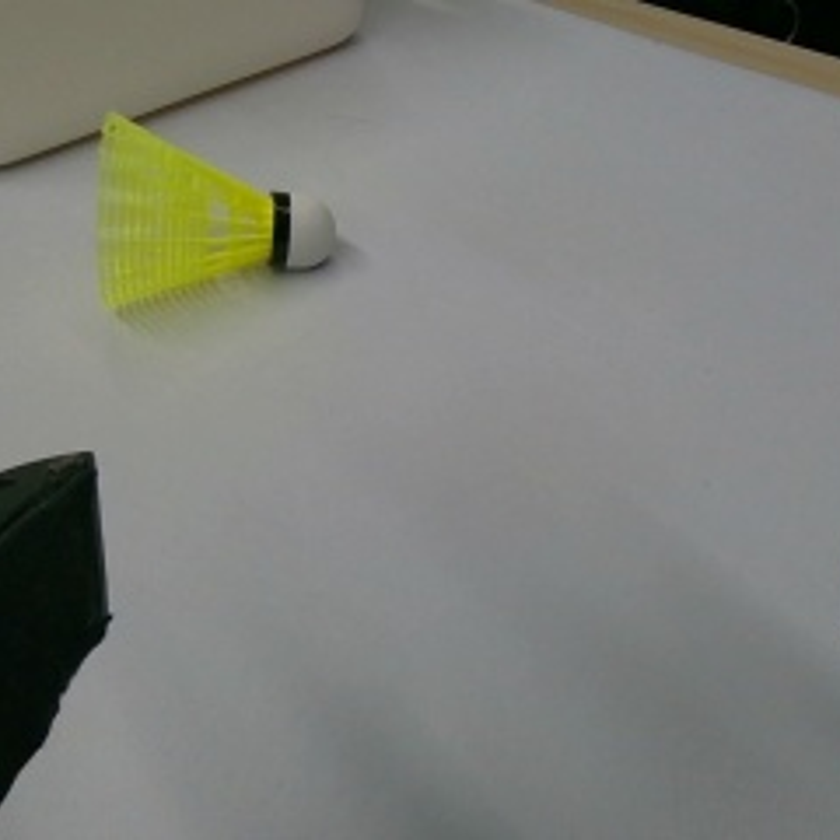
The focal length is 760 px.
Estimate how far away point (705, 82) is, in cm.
36.9
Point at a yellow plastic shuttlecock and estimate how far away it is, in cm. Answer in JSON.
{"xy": [194, 229], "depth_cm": 25.9}
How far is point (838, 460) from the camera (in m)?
0.203
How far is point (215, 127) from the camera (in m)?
0.367
